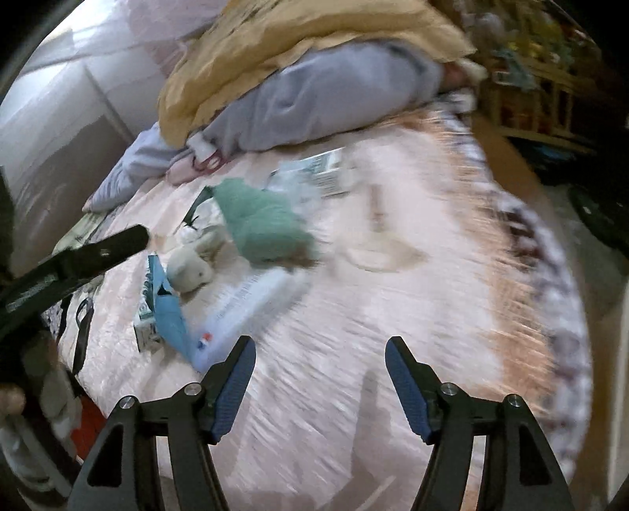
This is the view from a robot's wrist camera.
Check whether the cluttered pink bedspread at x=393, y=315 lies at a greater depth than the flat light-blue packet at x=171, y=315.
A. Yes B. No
B
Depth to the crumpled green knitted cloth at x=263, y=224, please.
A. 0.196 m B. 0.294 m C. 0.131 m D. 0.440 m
A
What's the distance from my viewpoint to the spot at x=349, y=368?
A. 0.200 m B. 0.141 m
B
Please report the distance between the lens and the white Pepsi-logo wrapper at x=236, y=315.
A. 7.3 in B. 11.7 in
A
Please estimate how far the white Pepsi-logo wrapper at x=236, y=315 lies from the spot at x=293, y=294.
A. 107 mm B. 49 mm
B
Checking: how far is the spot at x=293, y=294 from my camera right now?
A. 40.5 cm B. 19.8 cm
B
